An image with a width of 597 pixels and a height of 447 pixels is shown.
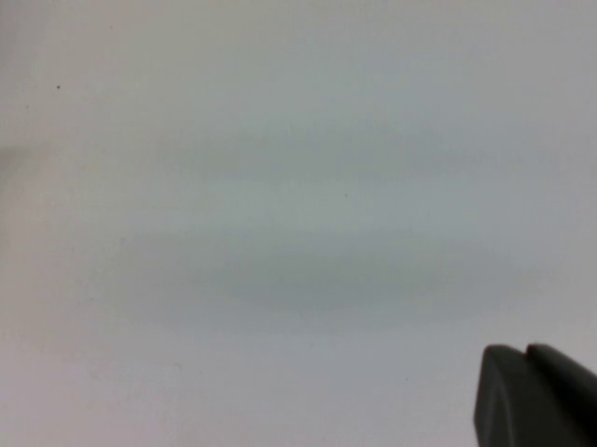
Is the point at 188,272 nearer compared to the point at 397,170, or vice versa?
the point at 188,272

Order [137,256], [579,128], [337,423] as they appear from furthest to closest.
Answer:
[579,128]
[137,256]
[337,423]

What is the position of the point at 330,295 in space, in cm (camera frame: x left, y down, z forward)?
(-2.1, 3.7, 34.9)

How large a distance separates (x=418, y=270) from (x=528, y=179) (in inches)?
4.69

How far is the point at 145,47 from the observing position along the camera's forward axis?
18.08 inches

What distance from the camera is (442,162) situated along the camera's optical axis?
16.32 inches

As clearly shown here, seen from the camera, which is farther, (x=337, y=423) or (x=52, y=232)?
(x=52, y=232)

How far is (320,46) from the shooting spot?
1.559 feet

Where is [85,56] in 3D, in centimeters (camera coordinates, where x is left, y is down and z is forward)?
(16.6, -14.1, 44.9)

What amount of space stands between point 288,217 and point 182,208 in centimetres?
7.1

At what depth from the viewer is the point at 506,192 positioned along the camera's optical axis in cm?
40.3

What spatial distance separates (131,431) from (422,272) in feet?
0.642

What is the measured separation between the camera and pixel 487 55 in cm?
48.2

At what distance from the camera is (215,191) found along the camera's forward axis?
1.267 feet

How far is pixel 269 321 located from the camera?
0.337 meters

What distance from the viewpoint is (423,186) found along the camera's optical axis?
0.401 m

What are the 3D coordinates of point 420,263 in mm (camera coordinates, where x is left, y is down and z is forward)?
(-80, 18, 367)

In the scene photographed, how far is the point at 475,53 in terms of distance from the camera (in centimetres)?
48.3

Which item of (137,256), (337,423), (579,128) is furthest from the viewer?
(579,128)

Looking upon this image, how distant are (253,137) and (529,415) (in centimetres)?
35.0

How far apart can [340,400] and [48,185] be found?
9.30 inches

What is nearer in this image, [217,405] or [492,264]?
[217,405]

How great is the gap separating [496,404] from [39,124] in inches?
15.39
